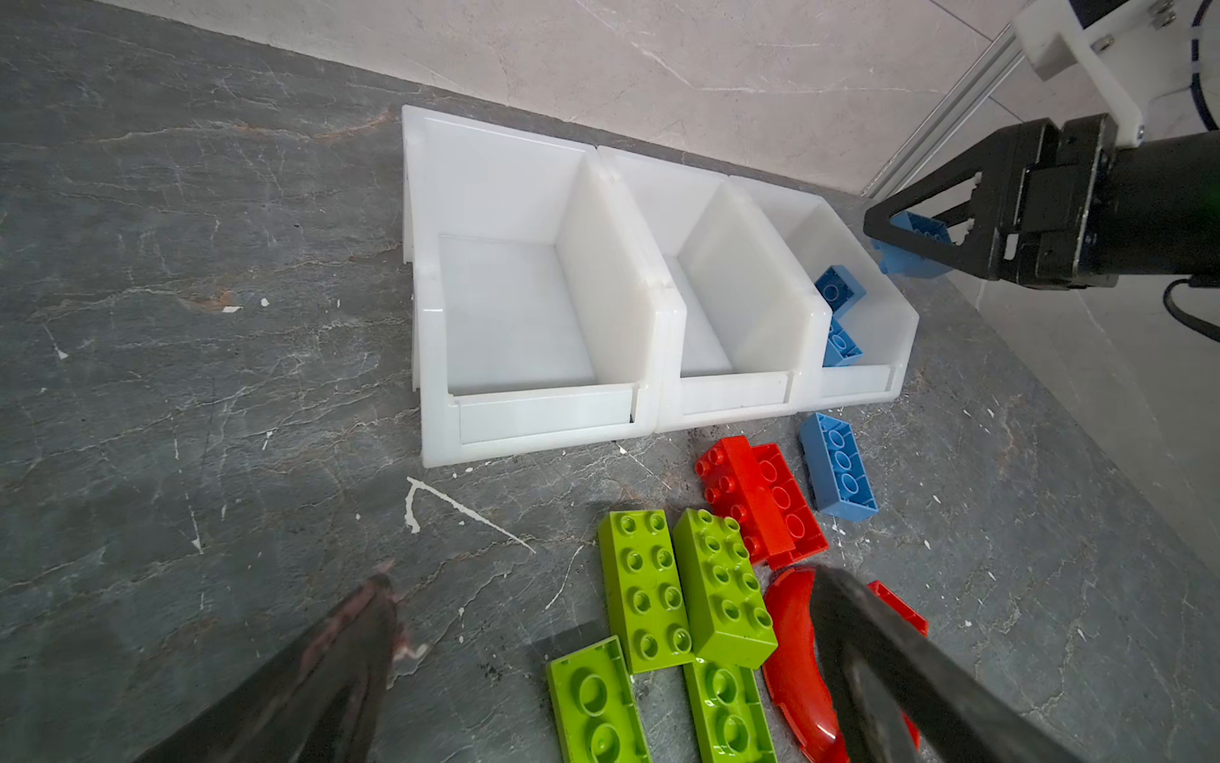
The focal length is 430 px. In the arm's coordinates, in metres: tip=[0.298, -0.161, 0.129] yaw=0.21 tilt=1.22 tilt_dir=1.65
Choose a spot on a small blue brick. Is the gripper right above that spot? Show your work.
Small blue brick: at (845, 353)
Spot straight below the gripper: (509, 687)
Gap right in the picture ≈ 0.225 m
Gap up in the picture ≈ 0.202 m
Picture right, in the arm's axes = (cos(yaw), sin(yaw)) = (cos(0.21), sin(0.21)) = (0.978, 0.208)
Picture up, in the arm's axes = (-sin(yaw), cos(yaw)) = (-0.208, 0.978)
Move = gap right * picture right + gap up * picture up = 0.225 * (0.978, 0.208) + 0.202 * (-0.208, 0.978) = (0.178, 0.244) m
Target = tip + move = (0.298, -0.161) + (0.178, 0.244) = (0.476, 0.083) m
Length of the move = sqrt(0.178^2 + 0.244^2) = 0.302 m
Lined up (within 0.02 m)? 0.302 >= 0.02, so no
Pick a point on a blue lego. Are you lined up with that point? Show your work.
Blue lego: at (845, 499)
Spot straight below the gripper: (509, 687)
Gap right in the picture ≈ 0.203 m
Gap up in the picture ≈ 0.098 m
Picture right, in the arm's axes = (cos(yaw), sin(yaw)) = (cos(0.21), sin(0.21)) = (0.978, 0.208)
Picture up, in the arm's axes = (-sin(yaw), cos(yaw)) = (-0.208, 0.978)
Move = gap right * picture right + gap up * picture up = 0.203 * (0.978, 0.208) + 0.098 * (-0.208, 0.978) = (0.178, 0.138) m
Target = tip + move = (0.298, -0.161) + (0.178, 0.138) = (0.476, -0.023) m
Length of the move = sqrt(0.178^2 + 0.138^2) = 0.225 m
Lined up (within 0.02 m)? 0.225 >= 0.02, so no
